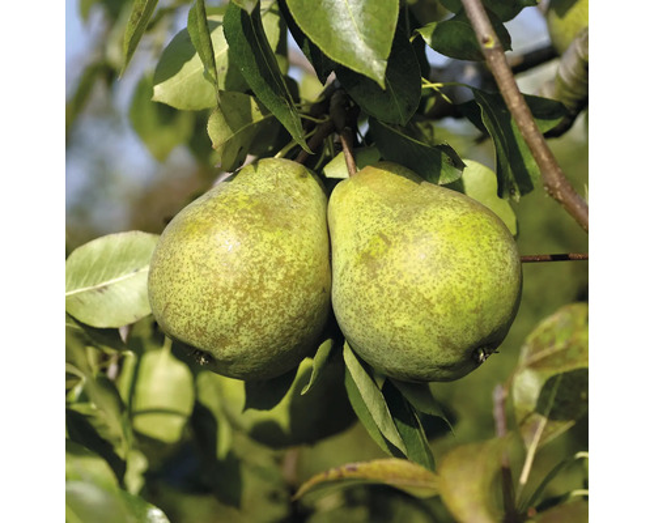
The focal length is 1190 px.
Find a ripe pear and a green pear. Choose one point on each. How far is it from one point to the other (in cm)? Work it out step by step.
Ripe pear: at (420, 275), depth ≈ 44.3 cm
Green pear: at (247, 271), depth ≈ 45.5 cm
Difference across the image ≈ 6.5 cm
Depth difference = 45.5 - 44.3 = 1.2 cm
Distance = sqrt(difference across the image^2 + depth difference^2) = sqrt(6.5^2 + 1.2^2) = 6.6 cm
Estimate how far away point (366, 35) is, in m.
0.425
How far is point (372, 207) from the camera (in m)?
0.468
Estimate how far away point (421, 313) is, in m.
0.443
